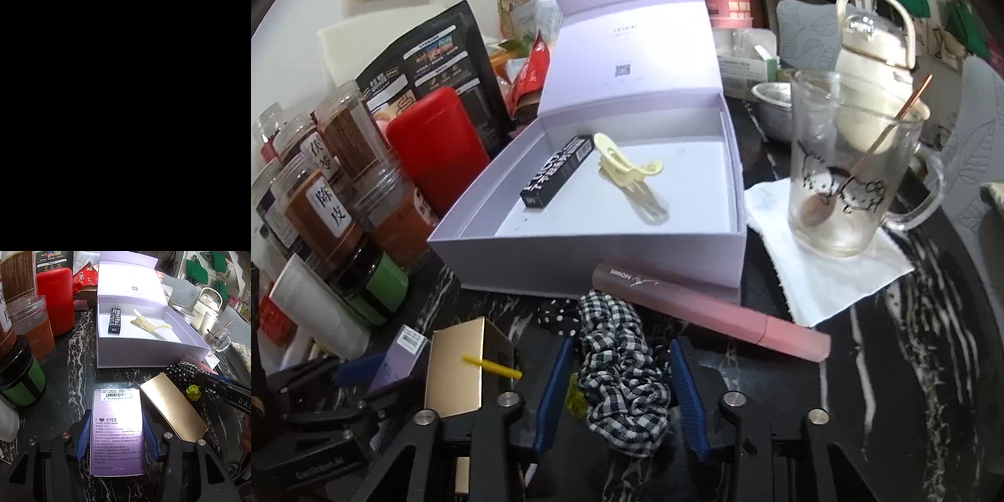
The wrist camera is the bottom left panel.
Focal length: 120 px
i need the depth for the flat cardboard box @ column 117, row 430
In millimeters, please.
98mm.

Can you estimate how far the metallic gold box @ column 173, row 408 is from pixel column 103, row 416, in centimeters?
7.5cm.

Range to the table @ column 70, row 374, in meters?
0.168m.

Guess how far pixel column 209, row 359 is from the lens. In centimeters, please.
27.1cm.

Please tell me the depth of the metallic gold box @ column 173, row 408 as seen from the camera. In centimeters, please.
12.0cm.

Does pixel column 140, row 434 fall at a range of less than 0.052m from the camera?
No.

